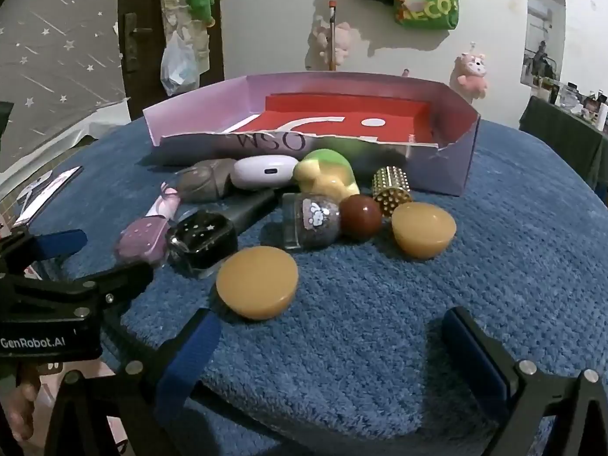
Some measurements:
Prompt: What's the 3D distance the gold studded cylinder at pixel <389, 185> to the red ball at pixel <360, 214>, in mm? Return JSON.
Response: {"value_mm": 32}

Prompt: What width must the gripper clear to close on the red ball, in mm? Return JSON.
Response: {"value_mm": 24}

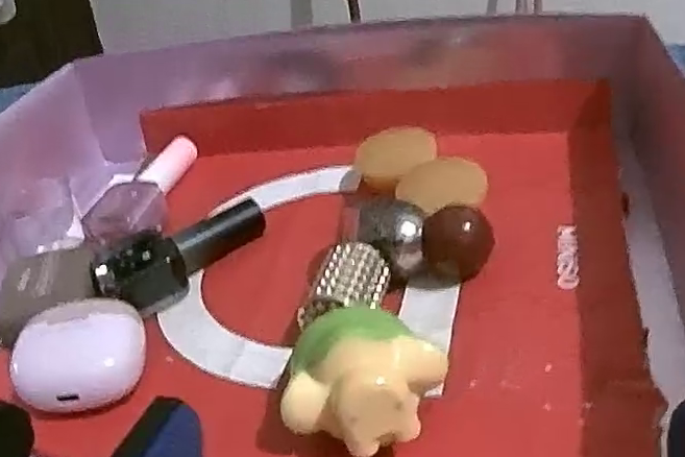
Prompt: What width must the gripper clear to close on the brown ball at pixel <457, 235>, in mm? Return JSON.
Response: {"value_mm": 26}

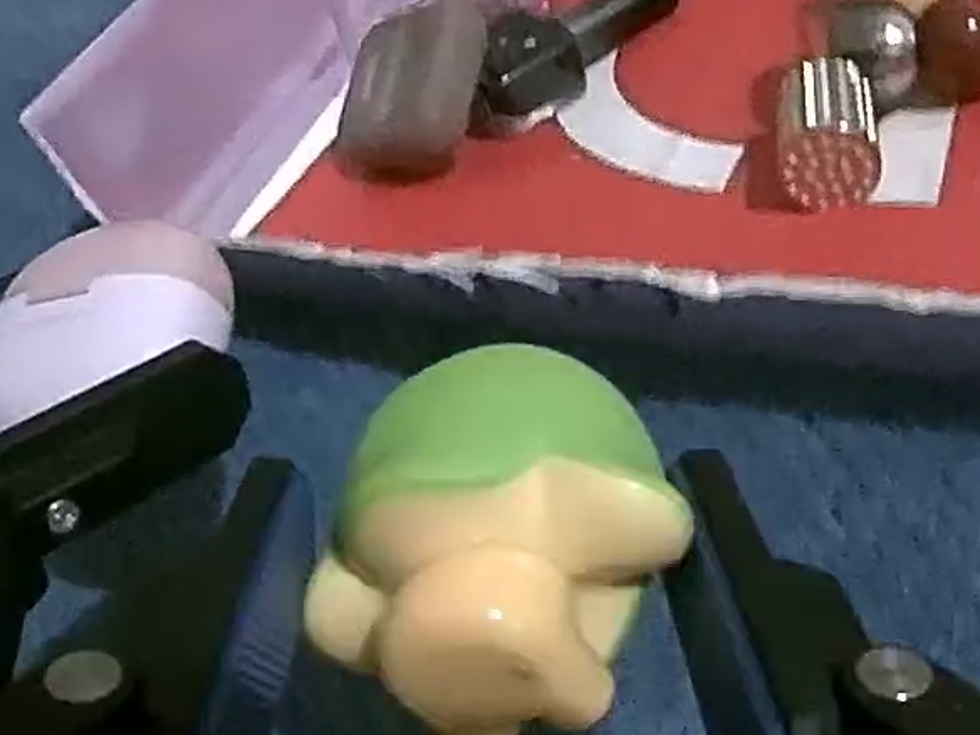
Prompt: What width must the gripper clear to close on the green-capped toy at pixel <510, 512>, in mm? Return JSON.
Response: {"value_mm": 34}

